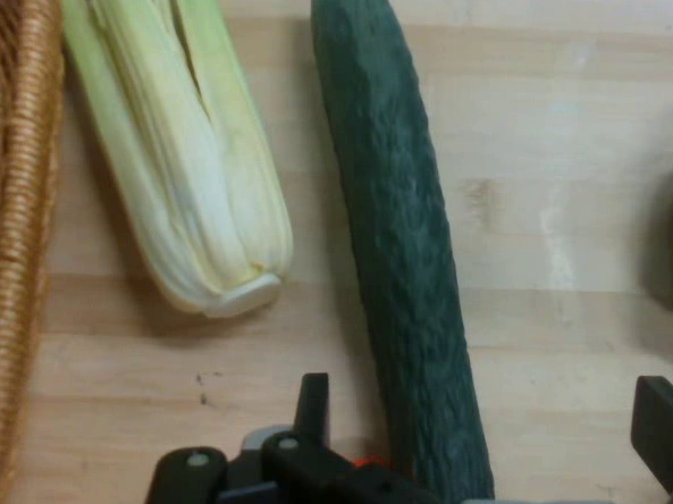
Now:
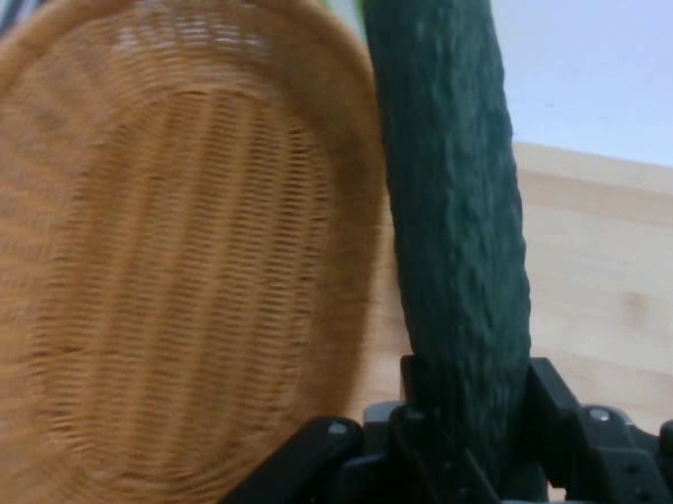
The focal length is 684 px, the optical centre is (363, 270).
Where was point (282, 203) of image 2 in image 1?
out of view
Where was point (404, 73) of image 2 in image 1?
moved
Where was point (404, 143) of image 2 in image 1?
moved
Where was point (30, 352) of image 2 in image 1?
out of view
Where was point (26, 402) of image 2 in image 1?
out of view
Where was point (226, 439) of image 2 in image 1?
out of view
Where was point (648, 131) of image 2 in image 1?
out of view
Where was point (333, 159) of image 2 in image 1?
out of view
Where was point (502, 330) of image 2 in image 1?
moved
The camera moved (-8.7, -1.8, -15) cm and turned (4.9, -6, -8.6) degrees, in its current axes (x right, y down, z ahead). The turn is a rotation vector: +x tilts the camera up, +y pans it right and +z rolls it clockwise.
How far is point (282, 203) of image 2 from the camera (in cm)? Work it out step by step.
In image 1: out of view, so can't triangulate
Depth ≈ 45.0 cm
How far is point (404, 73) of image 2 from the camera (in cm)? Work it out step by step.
In image 1: it moved, so can't triangulate
Depth ≈ 14.9 cm
